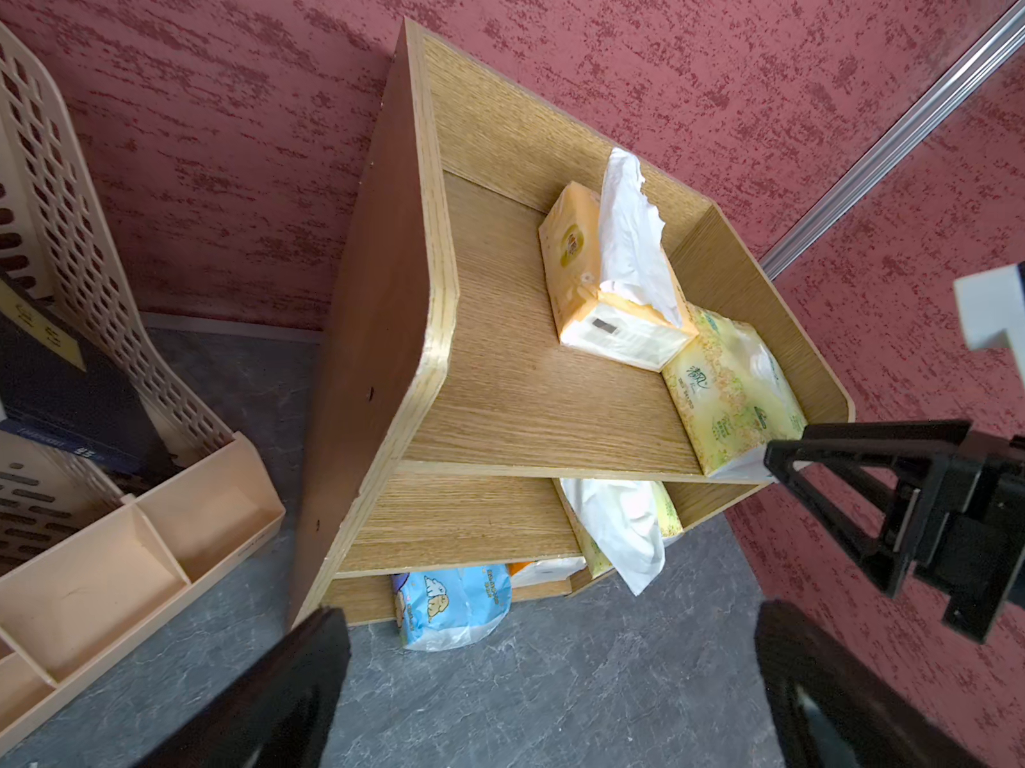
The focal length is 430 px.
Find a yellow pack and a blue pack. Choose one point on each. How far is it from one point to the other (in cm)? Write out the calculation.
Yellow pack: pixel (606, 326), depth ≈ 29.3 cm
Blue pack: pixel (453, 606), depth ≈ 42.0 cm
Gap across the image ≈ 27.5 cm
Depth gap = 42.0 − 29.3 = 12.7 cm
Total distance = √(gap across the image² + depth gap²) = √(27.5² + 12.7²) = 30.3 cm
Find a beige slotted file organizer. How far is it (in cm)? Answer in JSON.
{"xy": [73, 566], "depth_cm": 30.5}
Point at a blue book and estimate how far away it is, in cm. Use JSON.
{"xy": [52, 390], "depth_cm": 29.9}
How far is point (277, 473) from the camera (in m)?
0.460
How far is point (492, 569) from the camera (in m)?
0.463
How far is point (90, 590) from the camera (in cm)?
32.0
